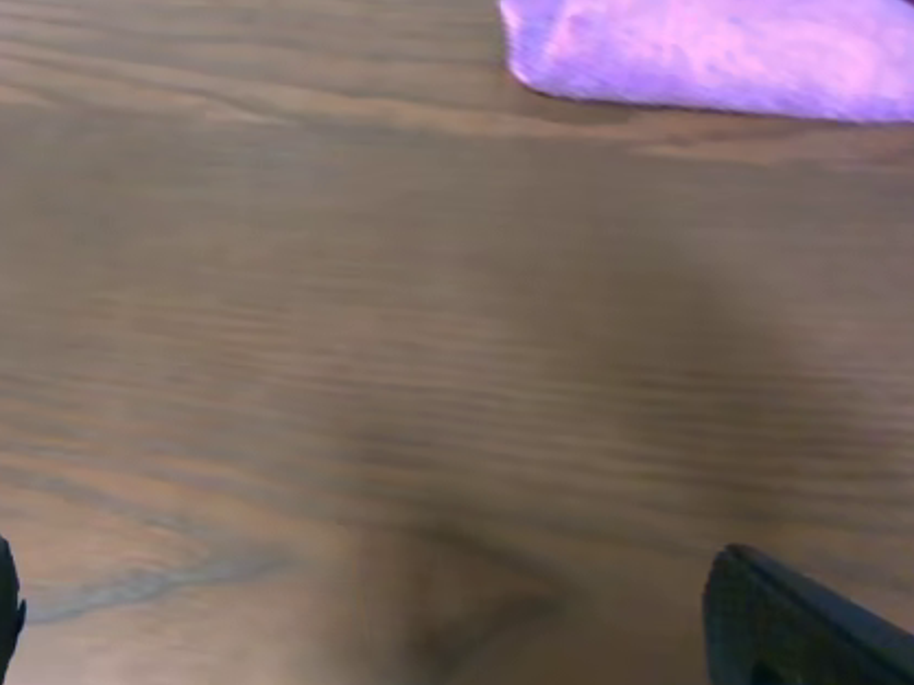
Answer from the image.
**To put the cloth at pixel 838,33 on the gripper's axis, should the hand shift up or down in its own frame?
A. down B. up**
B

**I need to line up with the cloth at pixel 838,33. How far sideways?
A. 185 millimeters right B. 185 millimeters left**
A

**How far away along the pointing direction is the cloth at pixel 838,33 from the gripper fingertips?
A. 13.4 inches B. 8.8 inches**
B

